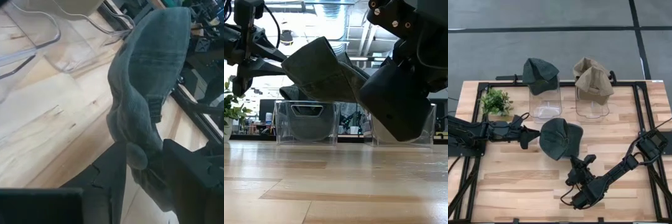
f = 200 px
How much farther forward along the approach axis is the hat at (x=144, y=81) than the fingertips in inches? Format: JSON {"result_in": 2.4}
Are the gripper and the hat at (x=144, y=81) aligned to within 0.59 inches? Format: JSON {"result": false}
